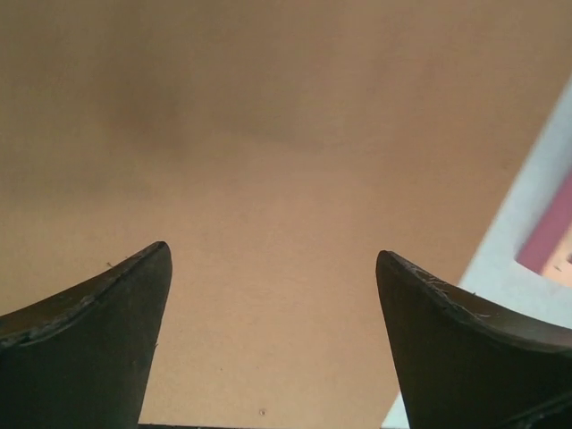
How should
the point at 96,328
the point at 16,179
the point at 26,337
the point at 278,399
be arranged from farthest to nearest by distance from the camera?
the point at 278,399 > the point at 16,179 > the point at 96,328 > the point at 26,337

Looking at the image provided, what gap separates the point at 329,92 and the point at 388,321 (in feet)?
0.353

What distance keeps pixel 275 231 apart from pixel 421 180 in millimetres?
88

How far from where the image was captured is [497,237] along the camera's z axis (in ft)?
0.825

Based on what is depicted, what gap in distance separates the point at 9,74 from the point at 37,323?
0.111 m

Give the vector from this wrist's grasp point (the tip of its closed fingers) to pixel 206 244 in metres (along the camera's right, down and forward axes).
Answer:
(-0.034, -0.003, 0.041)

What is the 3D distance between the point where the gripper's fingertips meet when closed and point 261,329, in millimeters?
83

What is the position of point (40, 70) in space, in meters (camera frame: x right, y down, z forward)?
(-0.094, -0.056, 0.144)

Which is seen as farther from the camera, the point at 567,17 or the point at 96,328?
the point at 567,17

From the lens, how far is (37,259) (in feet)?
0.549

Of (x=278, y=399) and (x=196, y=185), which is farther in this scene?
(x=278, y=399)

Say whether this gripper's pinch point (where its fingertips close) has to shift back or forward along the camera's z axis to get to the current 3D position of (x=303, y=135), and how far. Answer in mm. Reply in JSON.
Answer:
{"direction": "forward", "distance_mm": 37}

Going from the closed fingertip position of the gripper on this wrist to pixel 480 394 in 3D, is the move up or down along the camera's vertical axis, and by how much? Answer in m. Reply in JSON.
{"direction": "down", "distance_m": 0.017}

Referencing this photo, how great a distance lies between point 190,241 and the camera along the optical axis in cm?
18.7

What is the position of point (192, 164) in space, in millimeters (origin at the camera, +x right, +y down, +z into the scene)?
(-43, -23, 174)

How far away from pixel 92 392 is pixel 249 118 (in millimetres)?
126

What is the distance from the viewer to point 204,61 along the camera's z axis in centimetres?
16.1

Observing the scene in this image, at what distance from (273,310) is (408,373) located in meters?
0.110

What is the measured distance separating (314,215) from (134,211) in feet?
0.293

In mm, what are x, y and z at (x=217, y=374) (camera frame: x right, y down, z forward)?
(-40, 92, 219)

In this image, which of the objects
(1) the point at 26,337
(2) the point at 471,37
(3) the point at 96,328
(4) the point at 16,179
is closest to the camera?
(1) the point at 26,337

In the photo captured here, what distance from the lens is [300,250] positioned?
0.683ft

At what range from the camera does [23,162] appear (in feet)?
0.500

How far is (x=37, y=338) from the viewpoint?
0.069 meters

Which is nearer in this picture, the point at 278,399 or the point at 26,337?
the point at 26,337

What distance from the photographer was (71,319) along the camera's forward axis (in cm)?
8.2

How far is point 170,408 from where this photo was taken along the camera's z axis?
217 millimetres
